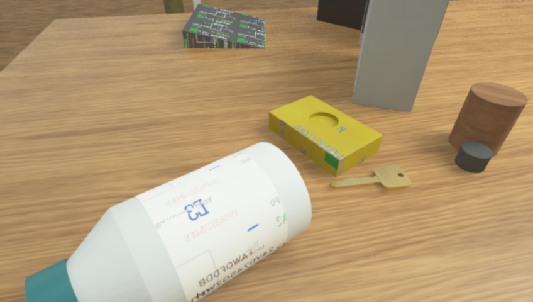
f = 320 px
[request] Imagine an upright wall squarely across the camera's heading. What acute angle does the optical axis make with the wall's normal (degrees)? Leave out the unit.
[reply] 38
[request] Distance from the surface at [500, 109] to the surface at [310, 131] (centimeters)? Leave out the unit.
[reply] 12.5
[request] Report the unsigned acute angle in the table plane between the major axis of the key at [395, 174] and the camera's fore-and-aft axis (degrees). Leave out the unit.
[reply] 80
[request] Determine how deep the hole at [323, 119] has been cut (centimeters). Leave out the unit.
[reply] 0.4
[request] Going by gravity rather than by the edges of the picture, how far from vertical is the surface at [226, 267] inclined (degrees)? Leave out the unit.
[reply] 7
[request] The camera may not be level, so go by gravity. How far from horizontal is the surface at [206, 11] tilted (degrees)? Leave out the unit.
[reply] 12
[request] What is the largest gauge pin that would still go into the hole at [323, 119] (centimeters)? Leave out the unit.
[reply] 2.3
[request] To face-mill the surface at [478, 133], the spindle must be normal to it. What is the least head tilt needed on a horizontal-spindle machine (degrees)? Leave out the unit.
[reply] 0
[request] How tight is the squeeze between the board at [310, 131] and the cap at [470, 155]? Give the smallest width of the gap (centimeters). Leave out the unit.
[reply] 5.4
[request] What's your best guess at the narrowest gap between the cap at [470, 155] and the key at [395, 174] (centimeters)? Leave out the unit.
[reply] 4.3
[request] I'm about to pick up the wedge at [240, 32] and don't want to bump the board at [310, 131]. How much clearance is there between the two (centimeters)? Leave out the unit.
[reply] 15.5
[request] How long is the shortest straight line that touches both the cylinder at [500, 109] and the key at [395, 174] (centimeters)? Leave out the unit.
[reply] 5.7
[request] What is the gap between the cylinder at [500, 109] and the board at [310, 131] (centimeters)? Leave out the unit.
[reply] 6.0
